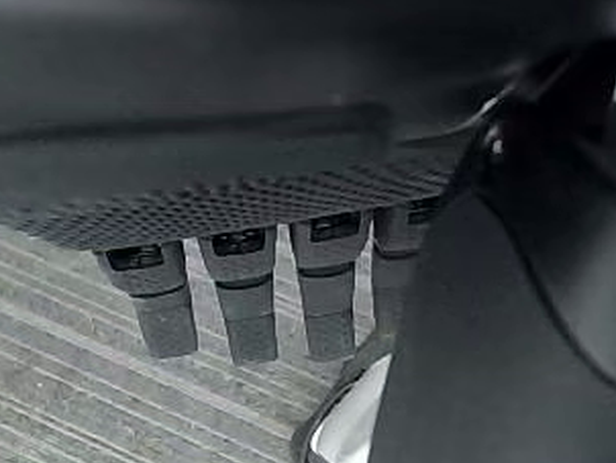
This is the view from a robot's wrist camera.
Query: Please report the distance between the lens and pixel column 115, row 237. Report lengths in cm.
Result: It's 10 cm away.
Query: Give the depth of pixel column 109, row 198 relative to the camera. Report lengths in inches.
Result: About 3 in from the camera.
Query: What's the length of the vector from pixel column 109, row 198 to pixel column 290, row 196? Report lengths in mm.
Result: My estimate is 25 mm.
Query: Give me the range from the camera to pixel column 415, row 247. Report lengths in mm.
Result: Its depth is about 131 mm.
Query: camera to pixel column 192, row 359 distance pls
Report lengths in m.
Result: The depth is 0.53 m.
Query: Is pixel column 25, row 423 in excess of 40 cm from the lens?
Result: Yes.
